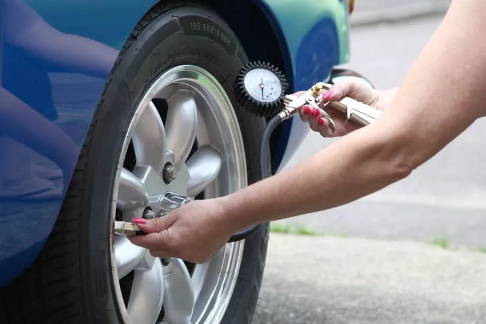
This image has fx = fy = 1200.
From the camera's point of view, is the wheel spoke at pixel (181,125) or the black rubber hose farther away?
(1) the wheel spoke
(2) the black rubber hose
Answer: 1
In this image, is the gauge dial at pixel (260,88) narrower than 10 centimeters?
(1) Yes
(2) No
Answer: 1
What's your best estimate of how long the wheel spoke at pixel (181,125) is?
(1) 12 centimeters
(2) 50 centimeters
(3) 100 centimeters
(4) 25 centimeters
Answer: 1
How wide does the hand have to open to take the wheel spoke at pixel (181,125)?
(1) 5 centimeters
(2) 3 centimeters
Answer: 1
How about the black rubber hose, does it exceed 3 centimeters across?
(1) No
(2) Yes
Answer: 1
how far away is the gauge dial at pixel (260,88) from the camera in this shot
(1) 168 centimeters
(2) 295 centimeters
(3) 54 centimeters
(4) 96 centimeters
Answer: 1
